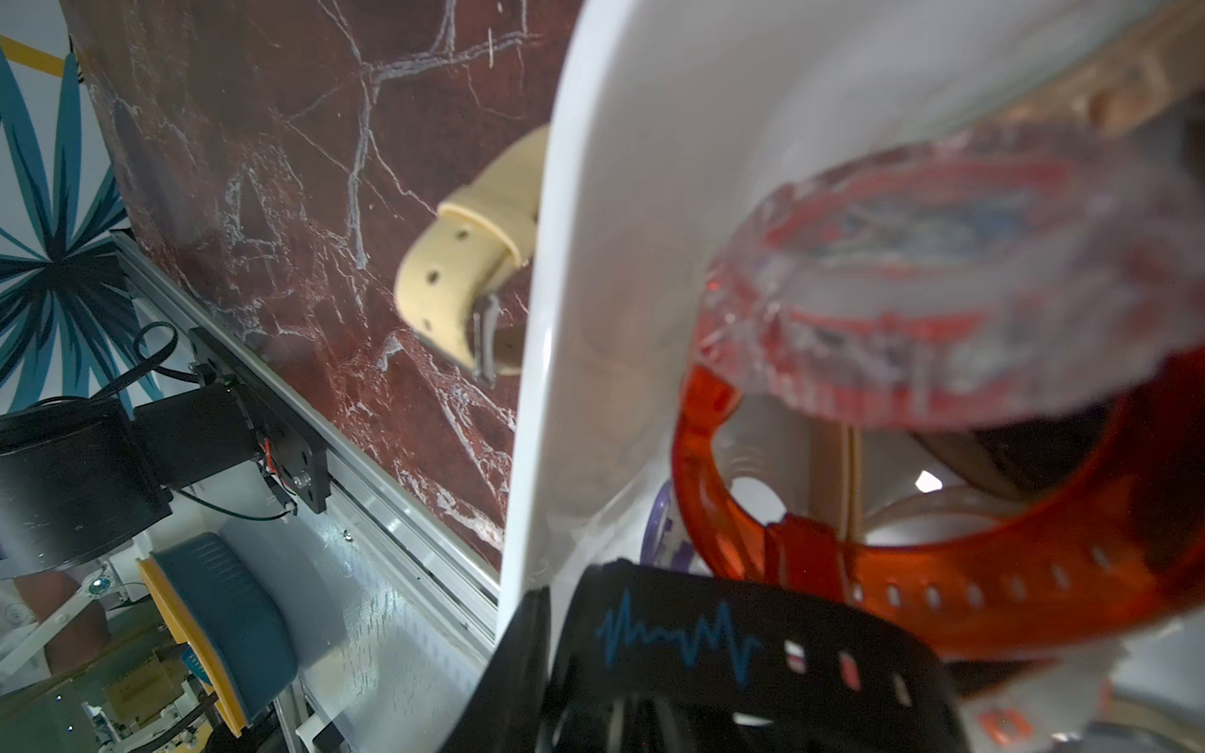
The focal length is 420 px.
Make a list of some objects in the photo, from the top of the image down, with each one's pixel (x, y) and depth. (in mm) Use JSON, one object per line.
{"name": "cream watch strap", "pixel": [484, 231], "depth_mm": 59}
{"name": "blue plastic container", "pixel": [246, 630], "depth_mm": 503}

